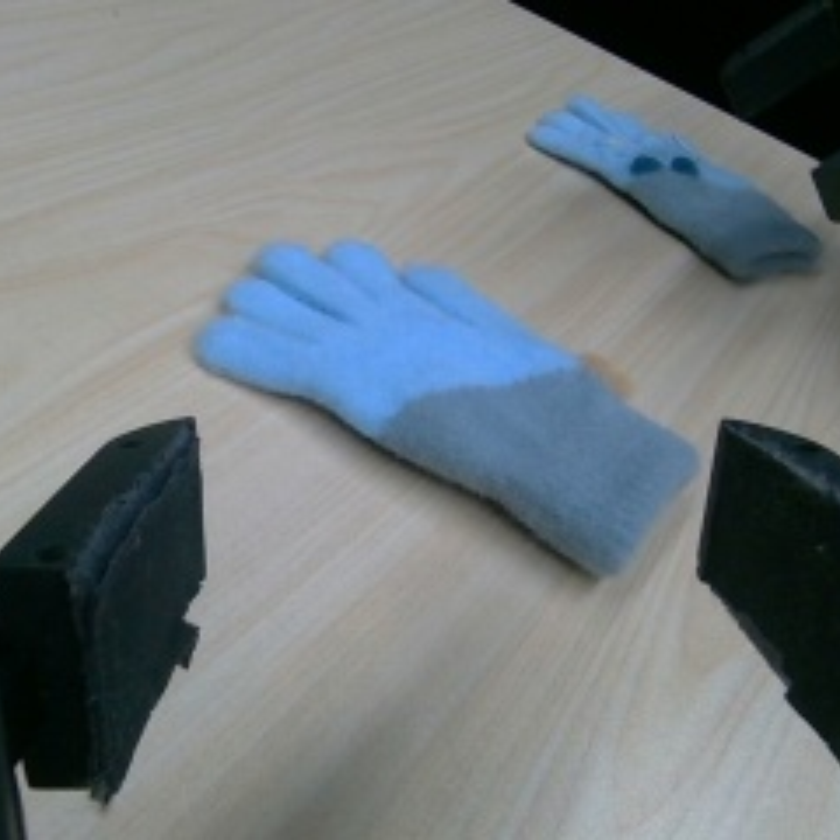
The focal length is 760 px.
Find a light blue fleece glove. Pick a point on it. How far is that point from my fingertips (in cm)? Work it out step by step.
Where the fingertips would meet: pixel (457, 463), depth: about 11.2 cm
Light blue fleece glove: pixel (348, 334), depth: about 20.7 cm
Forward = object depth - fingertip depth = 20.7 - 11.2 = 9.5 cm
Right of the fingertips: about -2.1 cm
Down from the fingertips: about -3.0 cm
Straight-line distance = sqrt(forward^2 + right^2 + down^2) = sqrt(9.5^2 + (-2.1)^2 + (-3.0)^2) = 10.2 cm
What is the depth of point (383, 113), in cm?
32.7
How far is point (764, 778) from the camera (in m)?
0.157
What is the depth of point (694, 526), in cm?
20.1
